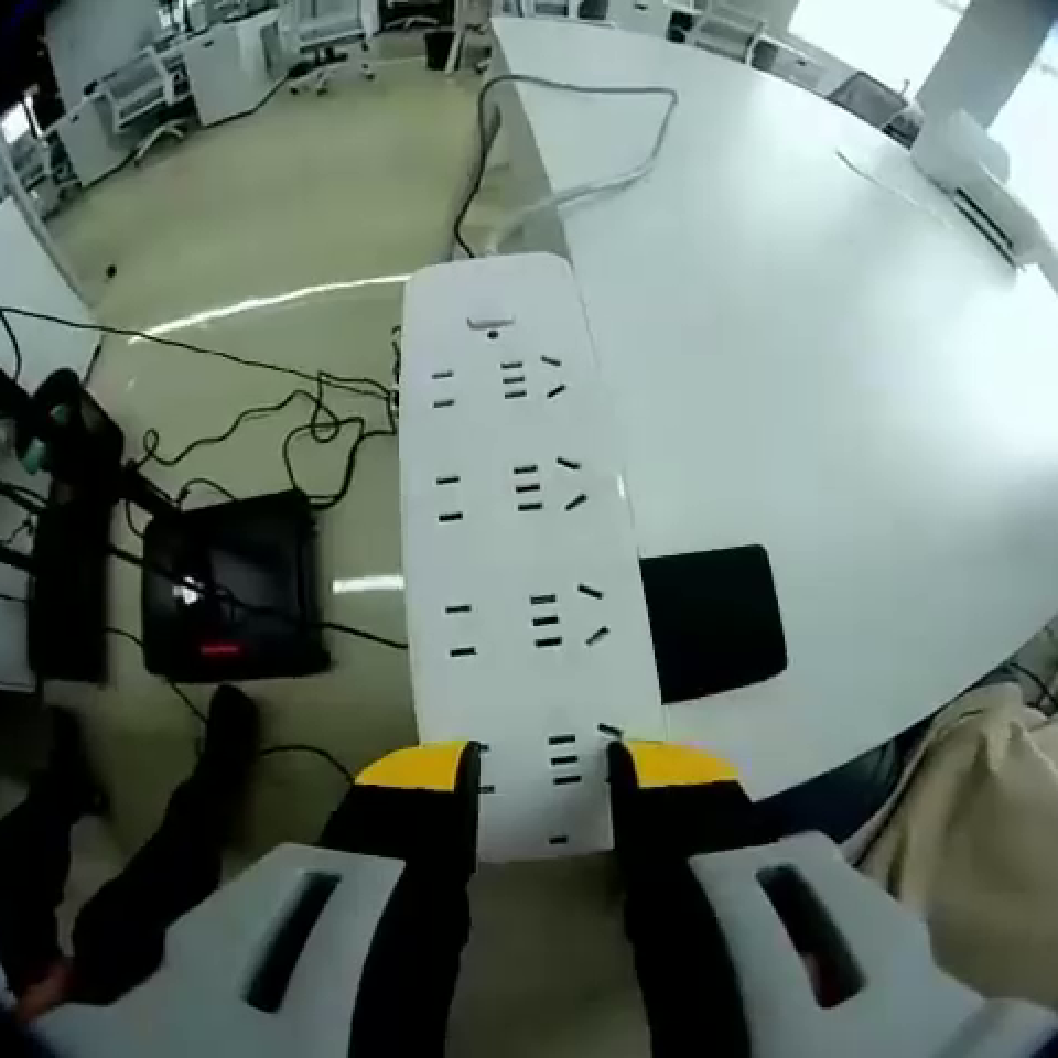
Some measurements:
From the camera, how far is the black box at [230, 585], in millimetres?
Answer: Roughly 768 millimetres.
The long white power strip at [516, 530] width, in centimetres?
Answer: Roughly 7.2 centimetres.
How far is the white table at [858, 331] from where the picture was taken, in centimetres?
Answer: That's 22.3 centimetres.
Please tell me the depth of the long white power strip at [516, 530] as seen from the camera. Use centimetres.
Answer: 14.3 centimetres from the camera.
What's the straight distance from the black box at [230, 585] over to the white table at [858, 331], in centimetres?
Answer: Around 100.5 centimetres.
